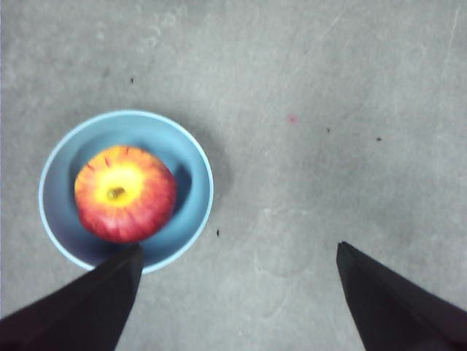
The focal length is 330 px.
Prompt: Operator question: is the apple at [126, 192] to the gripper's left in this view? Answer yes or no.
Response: yes

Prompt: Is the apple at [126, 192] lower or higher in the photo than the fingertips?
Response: higher

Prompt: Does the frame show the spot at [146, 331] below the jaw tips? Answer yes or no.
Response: yes

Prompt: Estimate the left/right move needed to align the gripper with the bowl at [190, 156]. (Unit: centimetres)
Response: 4.1cm left

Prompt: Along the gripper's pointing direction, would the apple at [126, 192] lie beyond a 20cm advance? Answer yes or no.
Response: no

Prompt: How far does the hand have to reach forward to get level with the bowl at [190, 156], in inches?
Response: 6.0in

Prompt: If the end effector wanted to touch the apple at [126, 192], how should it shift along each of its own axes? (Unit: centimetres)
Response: 7.9cm left; 2.2cm down; 10.4cm forward

